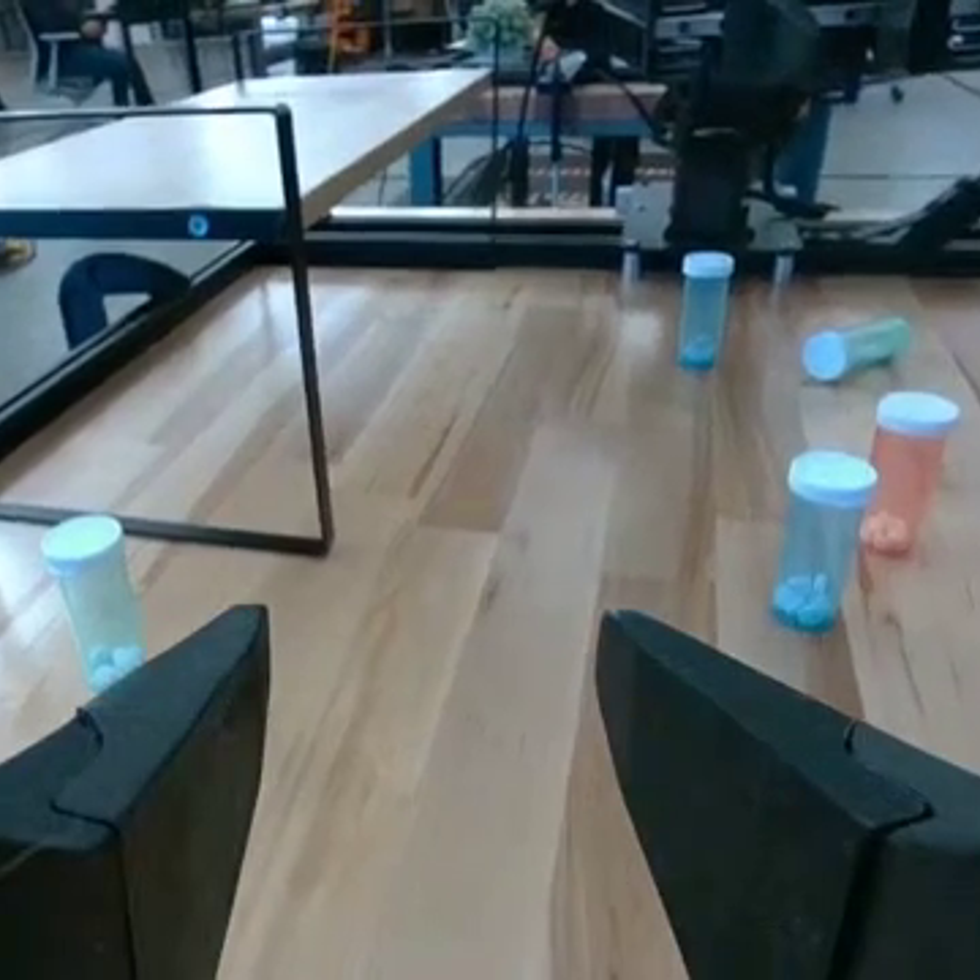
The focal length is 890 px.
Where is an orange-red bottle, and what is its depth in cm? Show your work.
Position in the image: (918, 417)
Opposite edges: (875, 552), (924, 393)
Apparent size = √((924 − 875)² + (552 − 393)²) = 166 px
Actual size ≈ 6.5 cm
Depth = focal length × actual size / apparent size = 890 × 6.5 / 166 = 34.8 cm
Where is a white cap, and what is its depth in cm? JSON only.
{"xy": [834, 477], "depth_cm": 28.5}
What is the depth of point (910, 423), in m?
0.32
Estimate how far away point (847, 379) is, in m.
0.48
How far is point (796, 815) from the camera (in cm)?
6.8
